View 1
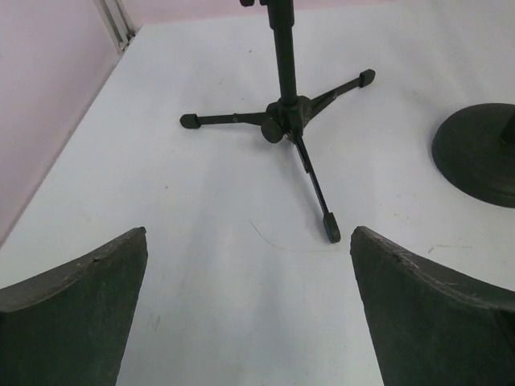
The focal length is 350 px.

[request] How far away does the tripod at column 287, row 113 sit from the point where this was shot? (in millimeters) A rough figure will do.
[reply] 304
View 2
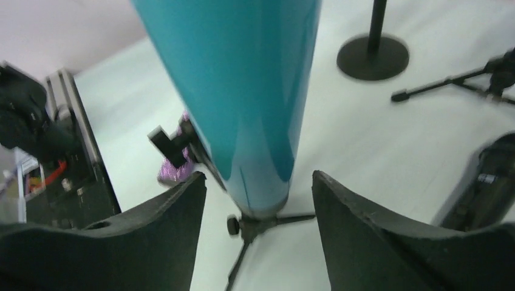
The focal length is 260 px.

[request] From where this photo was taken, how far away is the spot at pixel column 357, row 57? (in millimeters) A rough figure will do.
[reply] 420
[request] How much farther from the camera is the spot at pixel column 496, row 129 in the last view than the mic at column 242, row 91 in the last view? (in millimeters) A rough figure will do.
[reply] 238
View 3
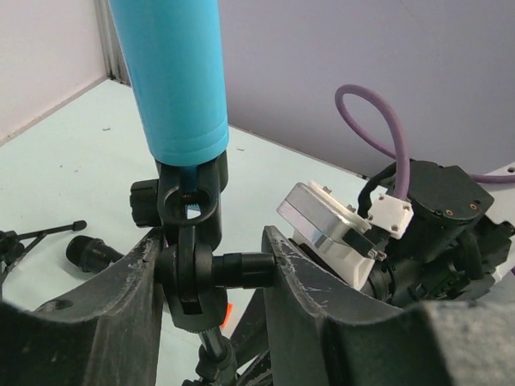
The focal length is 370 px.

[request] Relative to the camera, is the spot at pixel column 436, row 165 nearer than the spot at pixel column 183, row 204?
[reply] No.
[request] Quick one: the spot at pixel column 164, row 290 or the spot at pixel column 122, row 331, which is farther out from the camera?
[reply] spot at pixel column 164, row 290
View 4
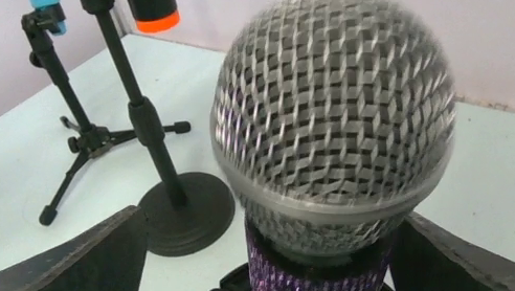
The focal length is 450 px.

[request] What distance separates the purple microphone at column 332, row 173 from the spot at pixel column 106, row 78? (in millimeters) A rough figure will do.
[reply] 749
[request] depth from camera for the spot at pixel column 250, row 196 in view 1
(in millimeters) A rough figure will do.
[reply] 307
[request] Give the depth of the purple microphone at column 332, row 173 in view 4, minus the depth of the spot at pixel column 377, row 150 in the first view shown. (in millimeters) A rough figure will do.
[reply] -237
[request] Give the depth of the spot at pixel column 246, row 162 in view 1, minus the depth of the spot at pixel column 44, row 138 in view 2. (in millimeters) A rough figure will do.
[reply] -52
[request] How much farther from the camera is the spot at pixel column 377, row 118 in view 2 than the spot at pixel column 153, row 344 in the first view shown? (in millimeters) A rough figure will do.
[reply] 121
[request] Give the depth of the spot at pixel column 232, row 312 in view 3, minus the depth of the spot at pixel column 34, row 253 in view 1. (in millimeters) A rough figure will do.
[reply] 201
